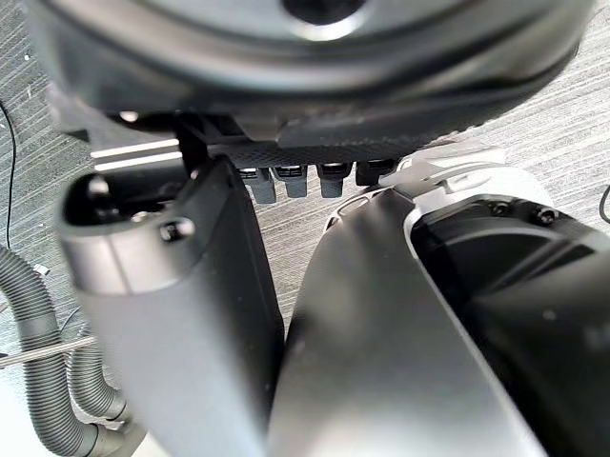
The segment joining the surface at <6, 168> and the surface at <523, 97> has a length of 1187 mm.
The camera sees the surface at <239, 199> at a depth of 65 mm.
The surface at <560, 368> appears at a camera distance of 60 mm.
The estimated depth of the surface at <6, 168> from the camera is 796 mm.
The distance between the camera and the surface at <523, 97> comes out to 55 mm.
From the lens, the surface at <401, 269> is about 75 mm away.
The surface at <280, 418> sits 61 mm from the camera.
